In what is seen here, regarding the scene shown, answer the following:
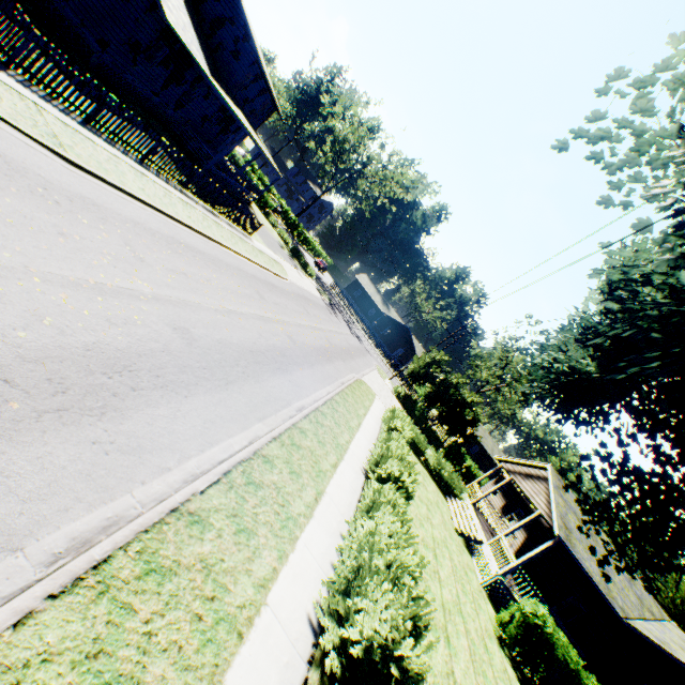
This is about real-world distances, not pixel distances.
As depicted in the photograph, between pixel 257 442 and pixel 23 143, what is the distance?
28.0ft

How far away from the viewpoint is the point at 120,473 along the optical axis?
468 centimetres

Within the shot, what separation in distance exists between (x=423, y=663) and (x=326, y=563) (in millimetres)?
2340

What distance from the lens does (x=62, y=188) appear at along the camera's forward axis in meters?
7.92

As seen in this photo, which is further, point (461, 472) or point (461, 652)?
point (461, 472)

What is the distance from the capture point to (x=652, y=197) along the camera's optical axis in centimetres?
396

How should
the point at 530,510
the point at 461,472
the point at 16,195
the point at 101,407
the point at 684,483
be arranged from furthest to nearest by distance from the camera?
the point at 461,472 → the point at 530,510 → the point at 684,483 → the point at 16,195 → the point at 101,407

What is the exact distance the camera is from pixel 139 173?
12734 mm

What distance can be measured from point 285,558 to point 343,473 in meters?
4.87

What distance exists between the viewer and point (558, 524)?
1620cm

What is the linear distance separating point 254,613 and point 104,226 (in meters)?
8.90

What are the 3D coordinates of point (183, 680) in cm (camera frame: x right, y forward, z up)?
(-170, 366, -361)

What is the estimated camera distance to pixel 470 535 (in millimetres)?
19469

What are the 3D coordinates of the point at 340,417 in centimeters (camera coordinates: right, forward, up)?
(-7, 1457, -321)

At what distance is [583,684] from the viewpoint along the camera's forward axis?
505 inches

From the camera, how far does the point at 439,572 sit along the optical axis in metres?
13.0

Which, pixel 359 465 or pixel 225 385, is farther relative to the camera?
pixel 359 465

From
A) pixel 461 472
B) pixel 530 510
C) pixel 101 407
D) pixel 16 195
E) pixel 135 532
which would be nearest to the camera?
pixel 135 532

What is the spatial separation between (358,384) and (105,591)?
19291 mm

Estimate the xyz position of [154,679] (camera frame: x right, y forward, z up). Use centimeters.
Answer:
(-189, 346, -340)

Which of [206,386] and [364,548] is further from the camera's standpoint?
[206,386]

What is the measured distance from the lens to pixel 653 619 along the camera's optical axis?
17.8m

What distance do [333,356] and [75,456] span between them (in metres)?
18.0
